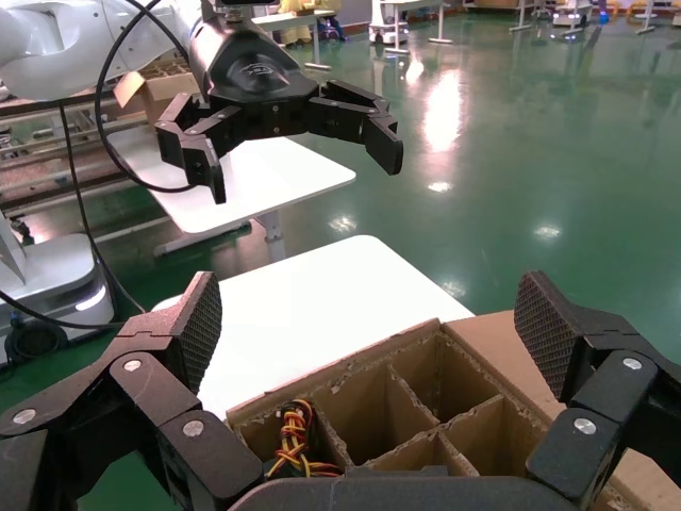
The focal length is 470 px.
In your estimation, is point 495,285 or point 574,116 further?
point 574,116

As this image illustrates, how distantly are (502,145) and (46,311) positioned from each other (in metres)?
2.952

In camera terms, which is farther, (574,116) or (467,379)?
(574,116)

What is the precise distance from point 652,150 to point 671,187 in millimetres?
585

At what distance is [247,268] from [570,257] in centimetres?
154.3

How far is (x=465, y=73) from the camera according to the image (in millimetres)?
5061

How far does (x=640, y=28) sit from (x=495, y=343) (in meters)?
8.342

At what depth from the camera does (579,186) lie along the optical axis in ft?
9.019

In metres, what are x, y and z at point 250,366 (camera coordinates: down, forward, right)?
(0.211, 0.875, -0.171)

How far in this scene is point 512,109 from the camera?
4.018m

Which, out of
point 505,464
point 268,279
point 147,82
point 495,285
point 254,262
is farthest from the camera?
point 254,262

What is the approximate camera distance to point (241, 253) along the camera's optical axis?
7.914ft

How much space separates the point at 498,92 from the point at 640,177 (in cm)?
197.8

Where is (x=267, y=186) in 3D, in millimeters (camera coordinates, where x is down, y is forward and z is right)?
(-224, 1518, -239)

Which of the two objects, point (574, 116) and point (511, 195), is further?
point (574, 116)

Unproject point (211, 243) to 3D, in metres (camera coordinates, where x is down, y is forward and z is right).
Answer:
(-0.065, 2.506, -0.700)

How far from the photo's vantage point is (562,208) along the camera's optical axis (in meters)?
2.552

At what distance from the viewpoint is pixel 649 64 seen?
5094 mm

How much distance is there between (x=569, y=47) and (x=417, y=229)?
16.508 feet

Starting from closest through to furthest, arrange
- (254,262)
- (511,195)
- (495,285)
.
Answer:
(495,285) < (254,262) < (511,195)

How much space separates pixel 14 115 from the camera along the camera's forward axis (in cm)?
192.6

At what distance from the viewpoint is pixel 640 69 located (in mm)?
4943

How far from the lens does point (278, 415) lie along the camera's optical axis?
0.453 metres
